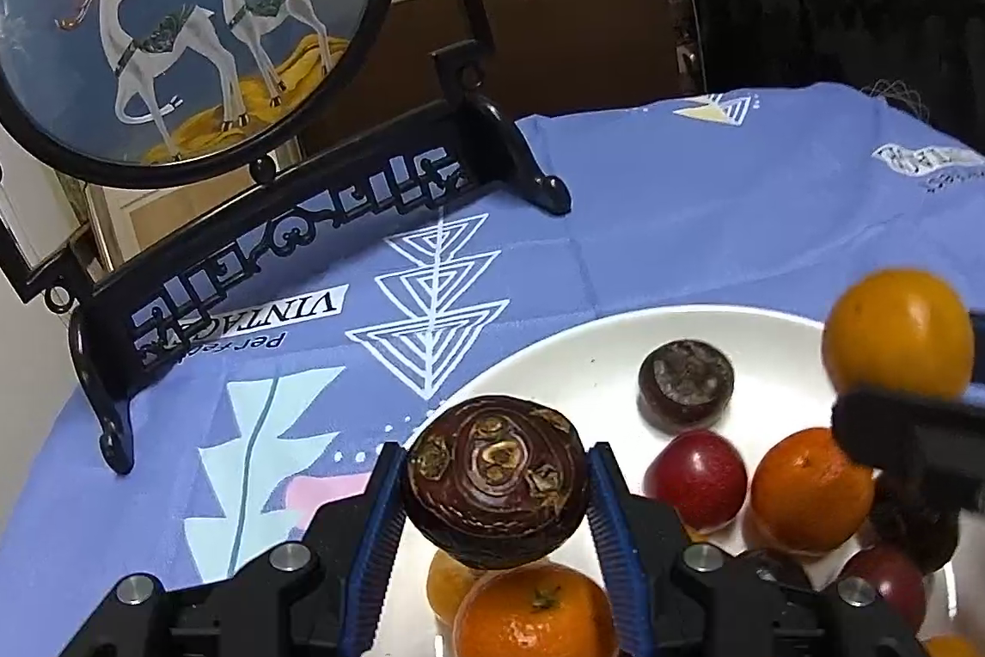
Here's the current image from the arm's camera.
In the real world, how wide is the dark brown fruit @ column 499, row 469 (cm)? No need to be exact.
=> 4 cm
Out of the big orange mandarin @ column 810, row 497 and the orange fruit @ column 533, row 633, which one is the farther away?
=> The big orange mandarin
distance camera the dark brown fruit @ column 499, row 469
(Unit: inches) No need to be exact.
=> 4 in
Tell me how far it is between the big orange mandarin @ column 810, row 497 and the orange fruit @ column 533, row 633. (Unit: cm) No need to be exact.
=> 10 cm
